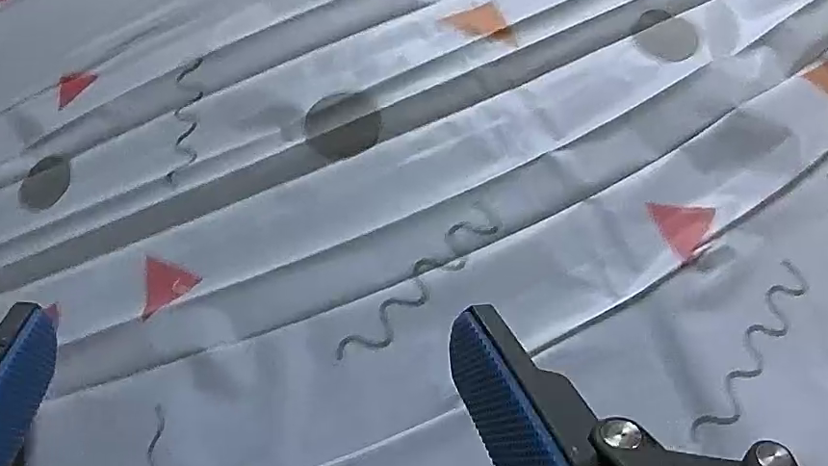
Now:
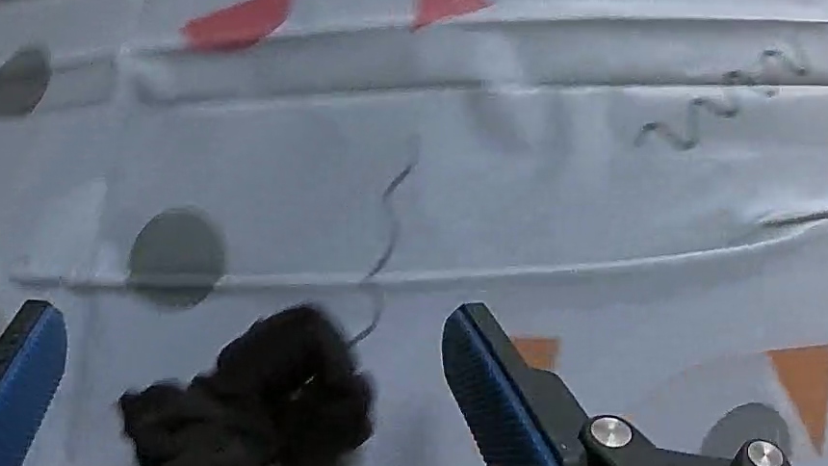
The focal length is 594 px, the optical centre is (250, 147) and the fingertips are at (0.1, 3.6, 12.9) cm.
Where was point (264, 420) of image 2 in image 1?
out of view
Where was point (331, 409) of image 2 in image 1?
out of view
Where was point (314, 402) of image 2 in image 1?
out of view
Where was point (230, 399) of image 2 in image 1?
out of view
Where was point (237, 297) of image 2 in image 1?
out of view
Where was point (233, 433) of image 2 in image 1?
out of view
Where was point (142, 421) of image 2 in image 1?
out of view
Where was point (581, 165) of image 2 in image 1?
[290, 391]
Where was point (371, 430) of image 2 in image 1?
out of view
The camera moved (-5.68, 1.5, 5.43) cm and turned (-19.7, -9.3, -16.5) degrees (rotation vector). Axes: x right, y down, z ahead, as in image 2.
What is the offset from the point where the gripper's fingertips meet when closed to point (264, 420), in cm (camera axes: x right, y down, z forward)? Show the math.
In image 1: out of view, so can't triangulate
Depth by eye ≈ 11.7 cm
Right of the camera ≈ 0.3 cm
Down from the camera ≈ 5.8 cm
From the fingertips = (right, down, depth) - fingertips = (0.3, 5.8, 11.7) - (0.1, 3.6, 12.9) = (0.2, 2.2, -1.2) cm
Is that point where the fingertips would close? maybe
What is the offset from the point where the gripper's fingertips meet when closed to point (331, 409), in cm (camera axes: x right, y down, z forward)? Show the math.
In image 1: out of view, so can't triangulate
Depth by eye ≈ 11.6 cm
Right of the camera ≈ 1.7 cm
Down from the camera ≈ 5.5 cm
From the fingertips = (right, down, depth) - fingertips = (1.7, 5.5, 11.6) - (0.1, 3.6, 12.9) = (1.6, 1.9, -1.3) cm
Is that point where the fingertips would close? maybe
